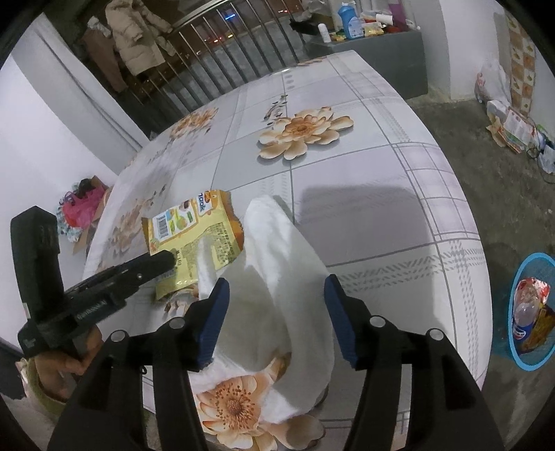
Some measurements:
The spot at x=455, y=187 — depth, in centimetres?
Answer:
12.6 centimetres
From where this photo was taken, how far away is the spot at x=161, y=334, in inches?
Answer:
2.5 inches
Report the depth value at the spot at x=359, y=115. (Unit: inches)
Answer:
7.8 inches
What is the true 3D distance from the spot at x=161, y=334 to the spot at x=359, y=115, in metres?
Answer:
0.251 metres
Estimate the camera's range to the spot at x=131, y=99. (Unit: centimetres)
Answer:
148.3 centimetres
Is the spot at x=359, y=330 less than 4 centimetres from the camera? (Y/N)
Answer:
N
